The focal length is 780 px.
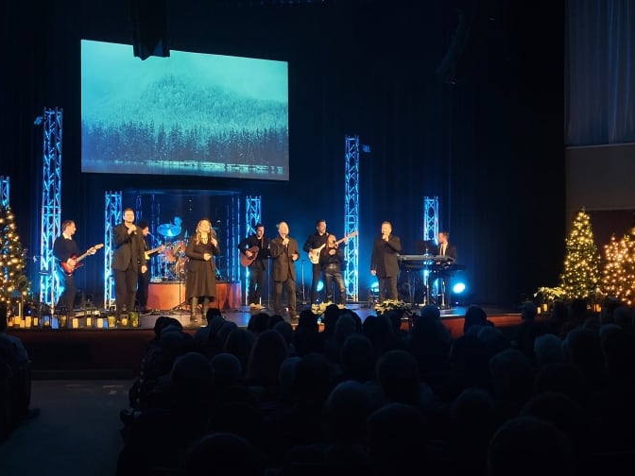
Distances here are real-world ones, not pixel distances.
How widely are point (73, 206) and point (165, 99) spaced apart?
2.74 meters

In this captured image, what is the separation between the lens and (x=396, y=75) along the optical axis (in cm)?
1723

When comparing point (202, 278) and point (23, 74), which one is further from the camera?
point (23, 74)

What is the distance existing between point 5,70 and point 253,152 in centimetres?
490

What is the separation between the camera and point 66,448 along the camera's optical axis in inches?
263

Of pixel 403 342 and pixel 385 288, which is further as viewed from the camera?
pixel 385 288

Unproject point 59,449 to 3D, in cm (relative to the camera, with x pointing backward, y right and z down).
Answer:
(-664, -220, 180)

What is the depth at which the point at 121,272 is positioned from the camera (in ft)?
40.1

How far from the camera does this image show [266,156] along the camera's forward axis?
1598 centimetres

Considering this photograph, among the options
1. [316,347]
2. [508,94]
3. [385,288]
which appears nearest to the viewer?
[316,347]

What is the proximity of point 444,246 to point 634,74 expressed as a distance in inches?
230

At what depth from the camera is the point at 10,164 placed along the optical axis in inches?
569

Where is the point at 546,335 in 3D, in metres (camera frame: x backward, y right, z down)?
(-4.94, 1.45, 0.62)

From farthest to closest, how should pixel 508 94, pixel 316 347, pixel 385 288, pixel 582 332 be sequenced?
1. pixel 508 94
2. pixel 385 288
3. pixel 316 347
4. pixel 582 332

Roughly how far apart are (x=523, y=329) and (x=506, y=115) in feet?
36.7

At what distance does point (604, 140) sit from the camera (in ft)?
55.4

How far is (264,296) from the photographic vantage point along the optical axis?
54.6 ft

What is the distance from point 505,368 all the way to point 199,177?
1249 cm

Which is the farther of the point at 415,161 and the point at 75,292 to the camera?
the point at 415,161

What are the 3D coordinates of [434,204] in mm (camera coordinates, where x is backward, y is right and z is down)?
(-16612, 2480, -713)

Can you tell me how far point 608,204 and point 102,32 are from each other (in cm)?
1106

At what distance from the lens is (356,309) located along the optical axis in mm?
14435

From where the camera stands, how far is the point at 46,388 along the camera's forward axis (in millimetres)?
9858
